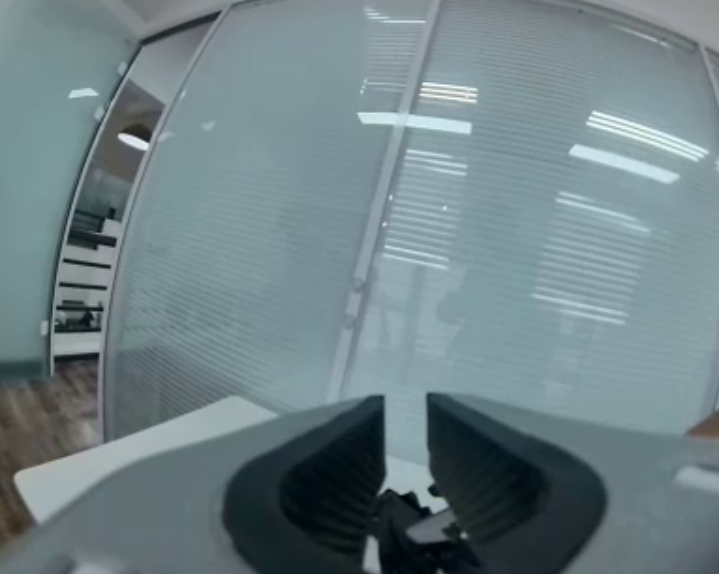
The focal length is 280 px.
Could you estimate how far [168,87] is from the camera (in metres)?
1.624

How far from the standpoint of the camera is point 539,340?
2.001ft

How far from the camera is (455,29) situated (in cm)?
69.9

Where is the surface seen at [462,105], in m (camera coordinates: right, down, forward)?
(0.291, -0.524, 0.685)

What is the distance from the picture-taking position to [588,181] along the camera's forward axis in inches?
22.92

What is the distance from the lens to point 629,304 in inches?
21.36

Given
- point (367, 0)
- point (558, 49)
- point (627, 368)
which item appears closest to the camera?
point (627, 368)

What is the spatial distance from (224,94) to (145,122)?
2934mm

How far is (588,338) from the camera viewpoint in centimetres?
57.3

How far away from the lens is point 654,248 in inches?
20.57

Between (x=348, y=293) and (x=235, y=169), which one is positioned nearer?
(x=348, y=293)

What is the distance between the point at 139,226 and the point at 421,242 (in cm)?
109.6

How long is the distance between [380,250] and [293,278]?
25.5 cm

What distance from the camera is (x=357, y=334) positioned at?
0.731 m

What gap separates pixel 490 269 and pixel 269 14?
1.425 meters

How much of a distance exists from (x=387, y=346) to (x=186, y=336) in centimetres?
67.2

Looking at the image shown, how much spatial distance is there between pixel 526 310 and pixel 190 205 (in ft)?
3.651

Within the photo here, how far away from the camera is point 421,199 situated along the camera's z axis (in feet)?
2.319

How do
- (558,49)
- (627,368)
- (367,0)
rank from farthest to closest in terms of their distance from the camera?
1. (367,0)
2. (558,49)
3. (627,368)

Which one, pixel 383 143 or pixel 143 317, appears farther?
pixel 143 317

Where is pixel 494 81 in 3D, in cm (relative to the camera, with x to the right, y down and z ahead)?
(39.7, -61.7, 66.1)

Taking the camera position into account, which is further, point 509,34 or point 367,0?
point 367,0

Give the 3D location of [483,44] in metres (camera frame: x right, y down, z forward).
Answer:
(0.388, -0.792, 0.673)
